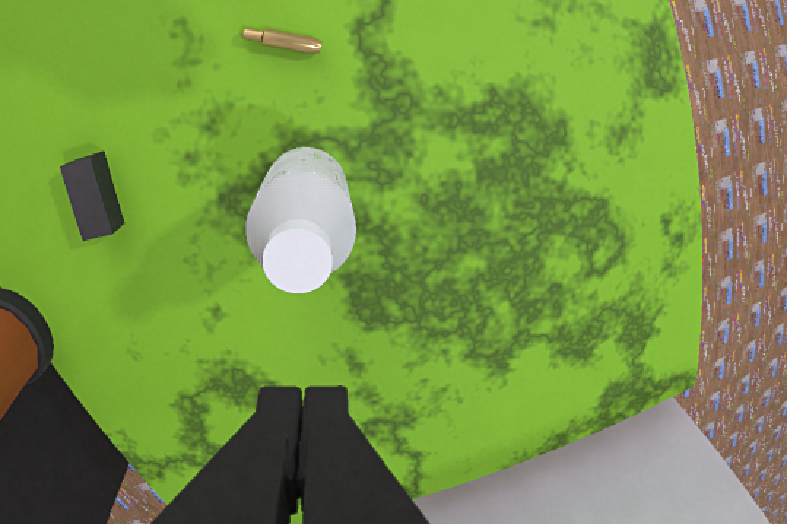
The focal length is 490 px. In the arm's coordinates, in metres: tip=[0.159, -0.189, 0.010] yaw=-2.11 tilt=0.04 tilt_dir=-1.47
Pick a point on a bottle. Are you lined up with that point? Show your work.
Bottle: at (301, 221)
Going straight down, the gripper lands at: (310, 264)
Gap right in the picture ≈ -0.004 m
Gap up in the picture ≈ 0.016 m
Picture right, in the arm's axes = (cos(yaw), sin(yaw)) = (cos(-2.11), sin(-2.11)) = (-0.513, -0.858)
Picture up, in the arm's axes = (-sin(yaw), cos(yaw)) = (0.858, -0.513)
Move = gap right · picture right + gap up · picture up = -0.004 · (-0.513, -0.858) + 0.016 · (0.858, -0.513) = (0.016, -0.005) m
Target = tip + move = (0.159, -0.189) + (0.016, -0.005) = (0.175, -0.194) m
Length of the move = √(0.016² + (-0.005)²) = 0.017 m
Lined up (within 0.02 m)? 0.017 < 0.02, so yes
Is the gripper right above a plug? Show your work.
Plug: at (283, 40)
Going straight down, the gripper lands at: (310, 264)
Gap right in the picture ≈ -0.015 m
Gap up in the picture ≈ 0.102 m
Picture right, in the arm's axes = (cos(yaw), sin(yaw)) = (cos(-2.11), sin(-2.11)) = (-0.513, -0.858)
Picture up, in the arm's axes = (-sin(yaw), cos(yaw)) = (0.858, -0.513)
Move = gap right · picture right + gap up · picture up = -0.015 · (-0.513, -0.858) + 0.102 · (0.858, -0.513) = (0.095, -0.039) m
Target = tip + move = (0.159, -0.189) + (0.095, -0.039) = (0.254, -0.228) m
Length of the move = √(0.095² + (-0.039)²) = 0.103 m
Lined up (within 0.02 m)? 0.103 ≥ 0.02, so no
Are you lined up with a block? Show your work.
Block: at (92, 196)
Going straight down, the gripper lands at: (310, 264)
Gap right in the picture ≈ -0.150 m
Gap up in the picture ≈ 0.012 m
Picture right, in the arm's axes = (cos(yaw), sin(yaw)) = (cos(-2.11), sin(-2.11)) = (-0.513, -0.858)
Picture up, in the arm's axes = (-sin(yaw), cos(yaw)) = (0.858, -0.513)
Move = gap right · picture right + gap up · picture up = -0.150 · (-0.513, -0.858) + 0.012 · (0.858, -0.513) = (0.087, 0.123) m
Target = tip + move = (0.159, -0.189) + (0.087, 0.123) = (0.246, -0.066) m
Length of the move = √(0.087² + 0.123²) = 0.151 m
Lined up (within 0.02 m)? 0.151 ≥ 0.02, so no
